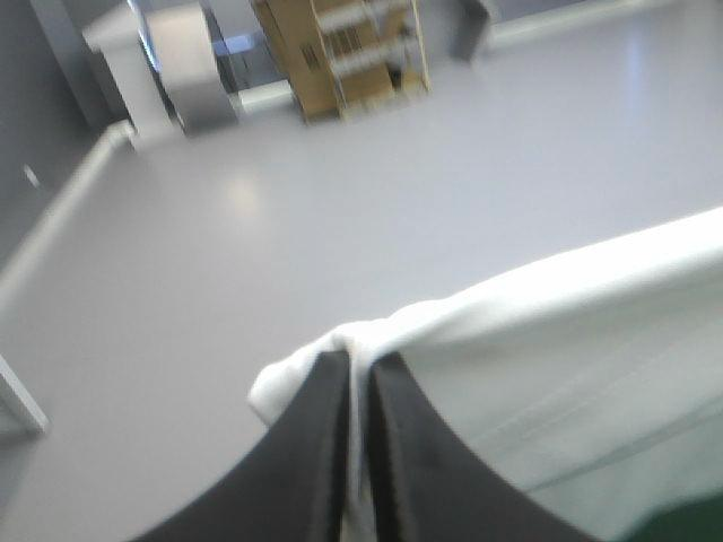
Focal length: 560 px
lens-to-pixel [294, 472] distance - 2.9 in
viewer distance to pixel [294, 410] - 3.6 in
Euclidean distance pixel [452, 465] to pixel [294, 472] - 0.8 in
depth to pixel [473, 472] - 2.9 in
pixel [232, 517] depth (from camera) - 2.5 in
